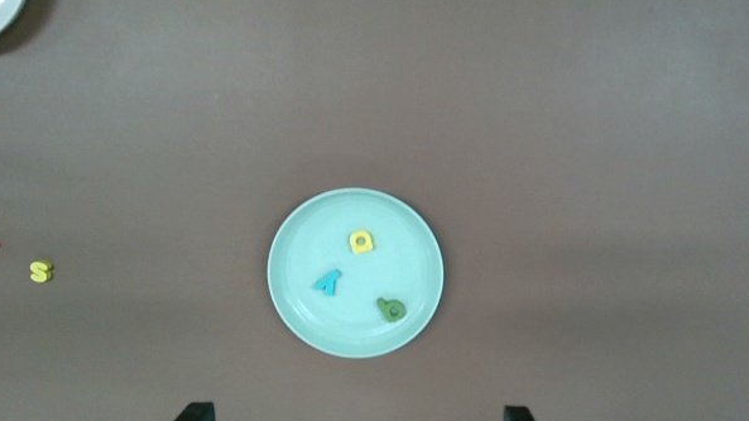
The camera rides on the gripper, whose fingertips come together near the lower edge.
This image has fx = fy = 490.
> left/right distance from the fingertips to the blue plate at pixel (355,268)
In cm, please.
3.2 centimetres to the left
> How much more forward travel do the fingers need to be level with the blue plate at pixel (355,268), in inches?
16.0 inches
